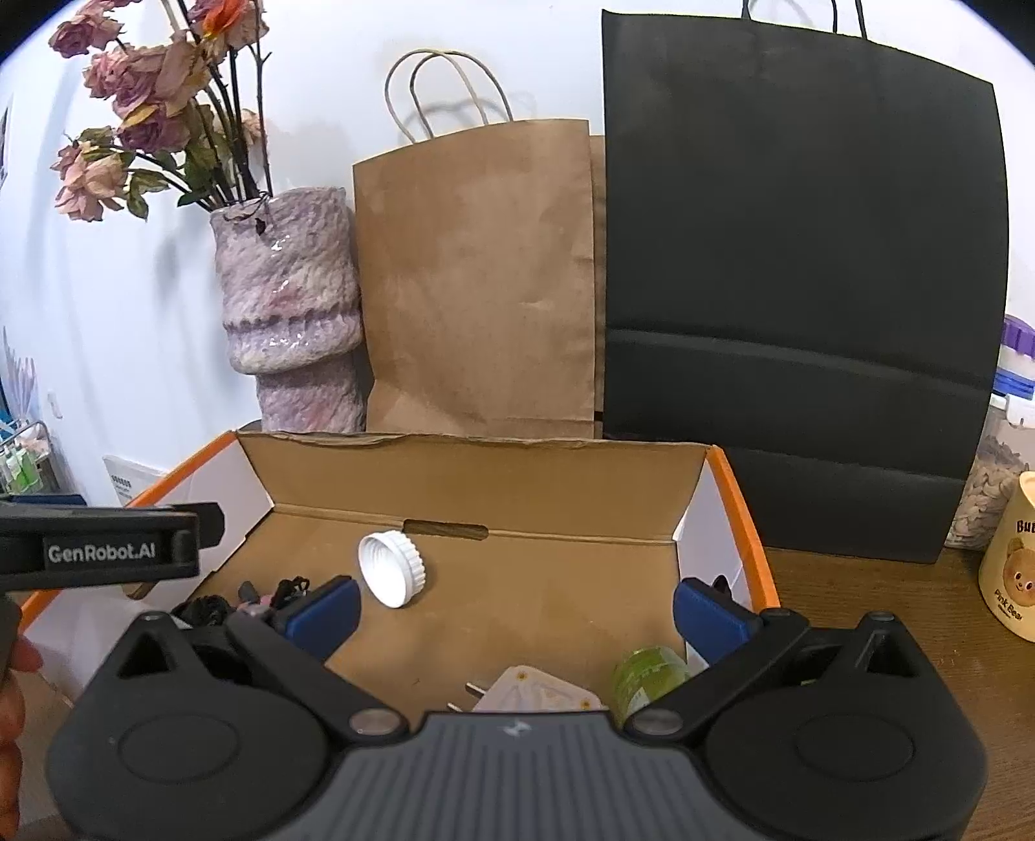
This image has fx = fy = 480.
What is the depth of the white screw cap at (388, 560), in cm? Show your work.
Real size ~ 4.1 cm
Opposite edges: (374, 532), (409, 601)
Size in pixels = sqrt((409 - 374)**2 + (601 - 532)**2) = 77 px
Distance = focal length * real size / size in pixels = 480 * 4.1 / 77 = 25.6 cm
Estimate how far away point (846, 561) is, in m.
0.258
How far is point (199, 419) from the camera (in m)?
0.630
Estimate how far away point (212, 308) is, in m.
0.517
